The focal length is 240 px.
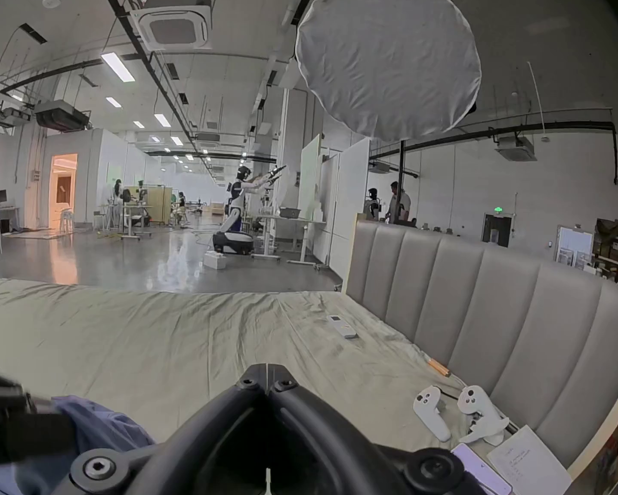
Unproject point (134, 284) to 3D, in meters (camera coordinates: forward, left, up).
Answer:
(2.150, 1.867, -0.380)

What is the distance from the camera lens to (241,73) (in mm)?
5407

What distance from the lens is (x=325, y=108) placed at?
1138 millimetres

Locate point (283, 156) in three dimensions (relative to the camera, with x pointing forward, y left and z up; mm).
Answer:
(5825, 585, 2280)

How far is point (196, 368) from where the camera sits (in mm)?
465

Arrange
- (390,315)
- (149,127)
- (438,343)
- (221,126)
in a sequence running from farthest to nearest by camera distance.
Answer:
(221,126)
(149,127)
(390,315)
(438,343)

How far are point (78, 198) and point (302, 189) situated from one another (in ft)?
20.206

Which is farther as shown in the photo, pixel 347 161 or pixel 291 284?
pixel 347 161

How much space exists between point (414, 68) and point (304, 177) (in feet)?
12.458

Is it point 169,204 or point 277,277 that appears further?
point 169,204

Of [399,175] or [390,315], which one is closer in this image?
[390,315]

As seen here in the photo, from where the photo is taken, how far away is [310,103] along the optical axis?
5.838 meters

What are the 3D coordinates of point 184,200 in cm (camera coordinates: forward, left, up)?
(639.4, 357.2, 142.2)

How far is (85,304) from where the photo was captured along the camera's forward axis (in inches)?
23.42

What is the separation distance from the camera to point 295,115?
5762mm

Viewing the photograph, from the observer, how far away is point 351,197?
9.979ft

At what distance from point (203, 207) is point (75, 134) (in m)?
4.705

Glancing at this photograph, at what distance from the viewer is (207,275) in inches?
109.13

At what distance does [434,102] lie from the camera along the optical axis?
89.6 cm

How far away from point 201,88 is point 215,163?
241.6 cm

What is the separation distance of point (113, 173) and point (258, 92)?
487.4 cm

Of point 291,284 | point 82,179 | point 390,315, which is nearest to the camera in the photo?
point 390,315

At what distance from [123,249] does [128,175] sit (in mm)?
3810
